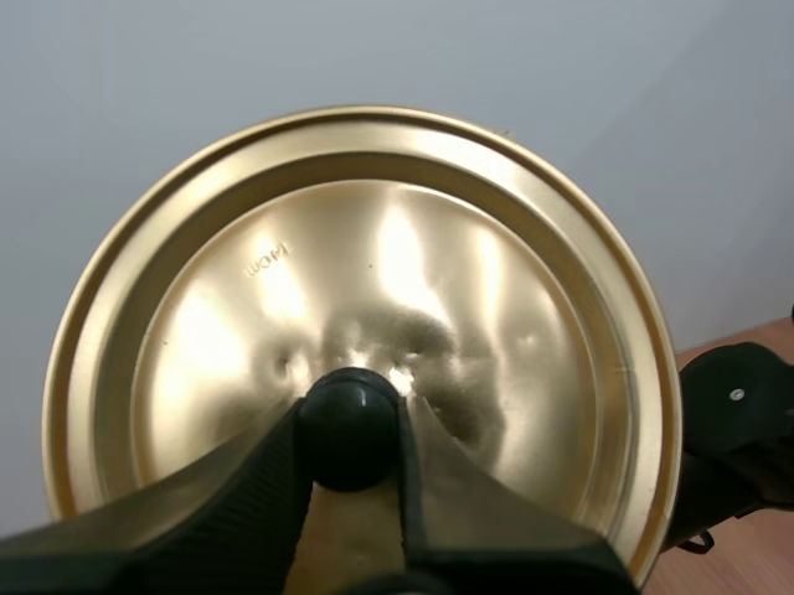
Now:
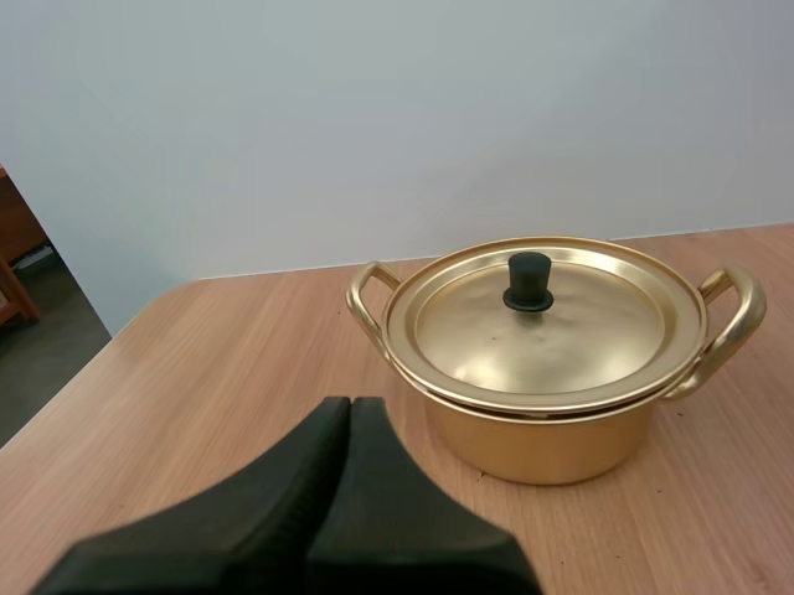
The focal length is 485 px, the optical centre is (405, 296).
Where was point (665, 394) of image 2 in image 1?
out of view
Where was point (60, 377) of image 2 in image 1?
out of view
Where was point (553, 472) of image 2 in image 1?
out of view
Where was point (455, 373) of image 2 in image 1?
out of view
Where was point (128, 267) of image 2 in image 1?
out of view
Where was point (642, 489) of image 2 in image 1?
out of view
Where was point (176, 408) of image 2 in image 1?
out of view
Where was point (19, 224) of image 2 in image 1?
out of view
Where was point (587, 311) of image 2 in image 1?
out of view
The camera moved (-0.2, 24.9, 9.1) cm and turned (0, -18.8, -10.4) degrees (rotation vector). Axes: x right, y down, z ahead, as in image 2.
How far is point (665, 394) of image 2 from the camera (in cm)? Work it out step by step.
Match in image 1: out of view, so can't triangulate
Depth by eye ≈ 20.8 cm
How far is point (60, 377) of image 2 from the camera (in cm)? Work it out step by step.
Match in image 1: out of view, so can't triangulate
Depth by eye ≈ 150.6 cm
